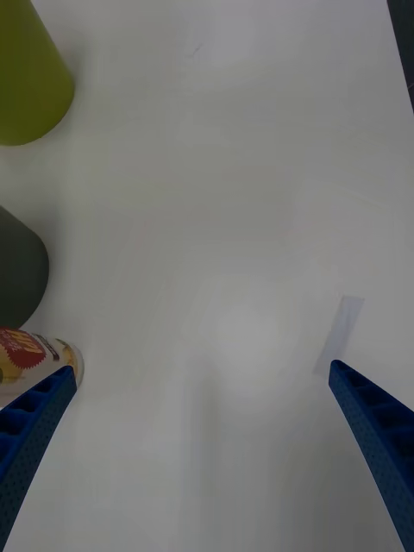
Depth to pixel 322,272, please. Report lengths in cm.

33.9

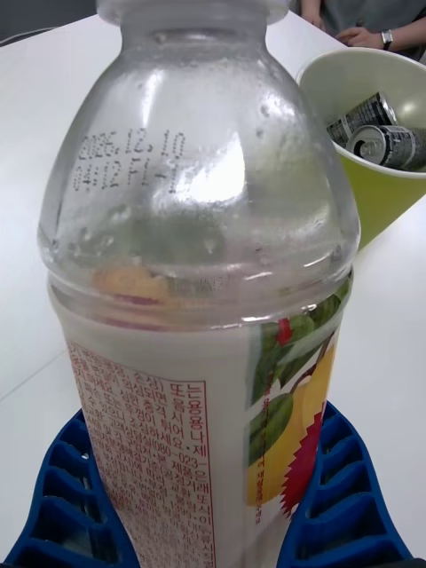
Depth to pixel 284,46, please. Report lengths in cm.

80.7

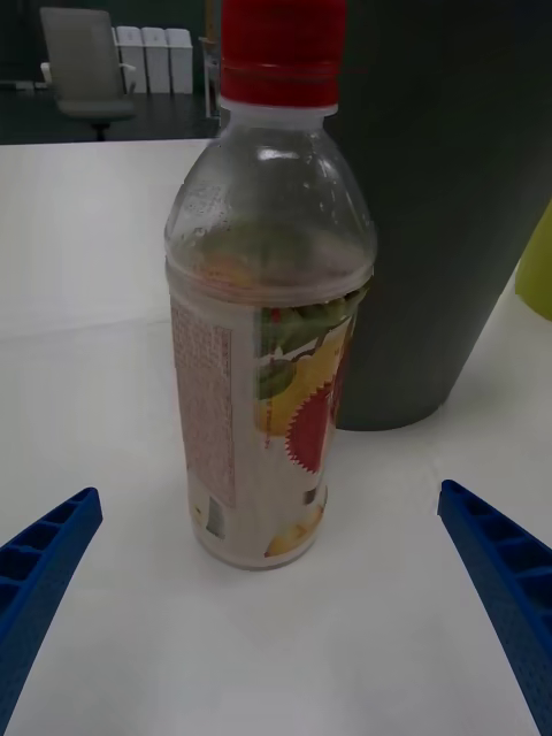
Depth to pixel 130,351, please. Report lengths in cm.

33.8

